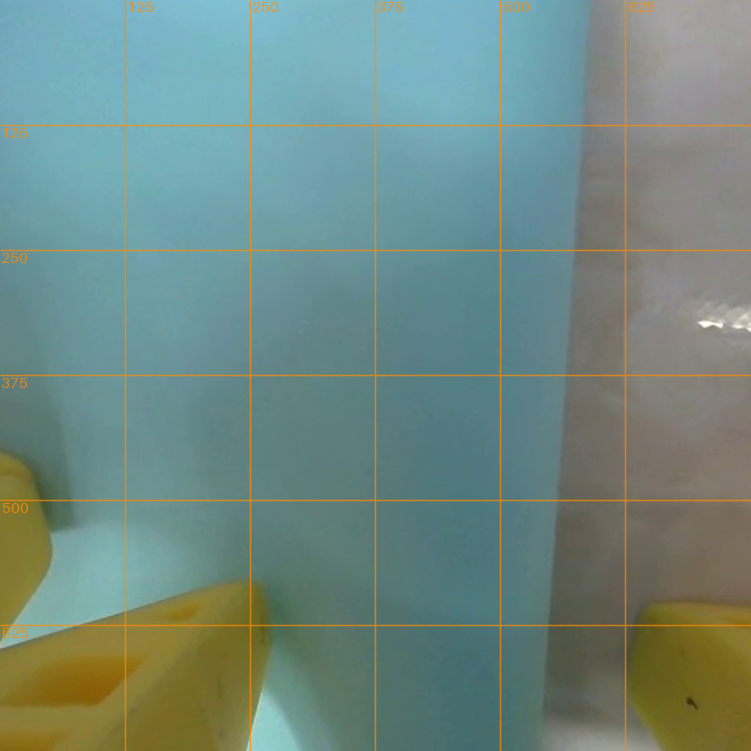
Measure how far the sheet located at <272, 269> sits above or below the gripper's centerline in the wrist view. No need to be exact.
Up by 5 centimeters.
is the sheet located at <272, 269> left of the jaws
Yes.
